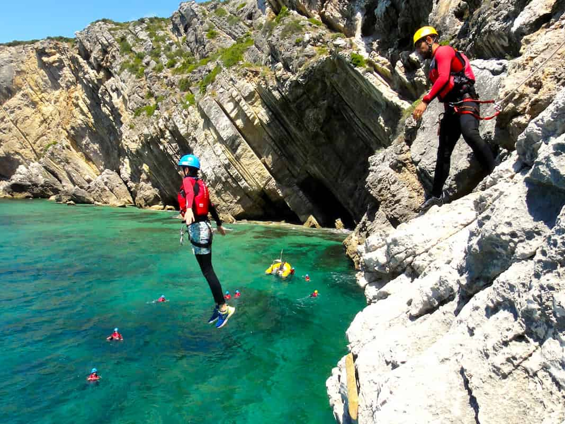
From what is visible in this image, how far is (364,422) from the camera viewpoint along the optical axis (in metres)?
4.08

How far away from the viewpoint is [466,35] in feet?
40.7

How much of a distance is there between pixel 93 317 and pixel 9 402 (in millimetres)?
4216

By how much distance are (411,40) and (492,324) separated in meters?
18.3

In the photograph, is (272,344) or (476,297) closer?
(476,297)

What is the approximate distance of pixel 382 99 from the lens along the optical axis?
20.4 metres

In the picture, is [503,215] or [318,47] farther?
[318,47]

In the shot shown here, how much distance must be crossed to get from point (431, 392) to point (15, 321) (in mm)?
12260

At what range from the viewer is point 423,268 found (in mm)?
6079

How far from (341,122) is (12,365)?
76.0 feet

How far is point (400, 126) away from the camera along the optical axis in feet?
56.7

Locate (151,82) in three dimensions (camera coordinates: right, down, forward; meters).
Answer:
(-14.70, -14.47, 42.38)

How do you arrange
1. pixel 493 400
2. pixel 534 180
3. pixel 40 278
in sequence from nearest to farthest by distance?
pixel 493 400 < pixel 534 180 < pixel 40 278

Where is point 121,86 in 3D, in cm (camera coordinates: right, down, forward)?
(-1876, -1459, 4409)

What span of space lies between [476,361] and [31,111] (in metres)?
69.0

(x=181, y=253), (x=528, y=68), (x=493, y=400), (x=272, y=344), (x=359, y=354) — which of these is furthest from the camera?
(x=181, y=253)

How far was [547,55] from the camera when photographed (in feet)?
19.7

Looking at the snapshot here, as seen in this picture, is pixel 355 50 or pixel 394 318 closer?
pixel 394 318

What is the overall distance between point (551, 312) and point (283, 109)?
87.1 ft

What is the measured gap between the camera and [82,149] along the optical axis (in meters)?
53.8

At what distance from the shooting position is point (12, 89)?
57.0 meters

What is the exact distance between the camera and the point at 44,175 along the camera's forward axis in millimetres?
53520

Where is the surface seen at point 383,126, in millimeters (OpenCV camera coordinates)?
(5520, -4671, 21078)
